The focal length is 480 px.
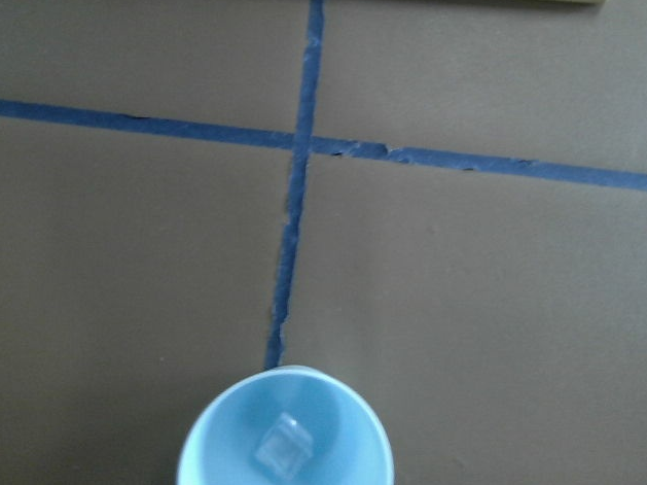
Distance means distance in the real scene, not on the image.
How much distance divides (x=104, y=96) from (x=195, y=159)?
64 mm

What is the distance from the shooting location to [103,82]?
0.27 metres

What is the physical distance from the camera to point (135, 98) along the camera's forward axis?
0.27 metres

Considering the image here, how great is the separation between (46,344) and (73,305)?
0.03 meters

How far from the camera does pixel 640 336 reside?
264 mm

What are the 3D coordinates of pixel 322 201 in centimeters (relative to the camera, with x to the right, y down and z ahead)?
(-0.1, -2.3, 26.8)

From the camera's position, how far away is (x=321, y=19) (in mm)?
279

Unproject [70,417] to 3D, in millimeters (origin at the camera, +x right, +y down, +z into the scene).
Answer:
(-134, 92, 252)

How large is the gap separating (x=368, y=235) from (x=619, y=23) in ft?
0.66

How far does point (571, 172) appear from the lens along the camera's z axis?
273mm

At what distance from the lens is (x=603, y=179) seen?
0.27 metres

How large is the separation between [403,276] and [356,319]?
36 millimetres

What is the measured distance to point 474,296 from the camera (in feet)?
0.87

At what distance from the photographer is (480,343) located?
26.2cm

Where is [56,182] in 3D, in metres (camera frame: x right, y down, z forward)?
(-0.149, -0.033, 0.265)

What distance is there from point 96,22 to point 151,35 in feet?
0.11

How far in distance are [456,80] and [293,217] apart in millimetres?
125

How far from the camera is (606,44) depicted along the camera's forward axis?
282mm

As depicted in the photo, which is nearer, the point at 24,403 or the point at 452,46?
the point at 24,403

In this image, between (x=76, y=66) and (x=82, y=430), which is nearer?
(x=82, y=430)
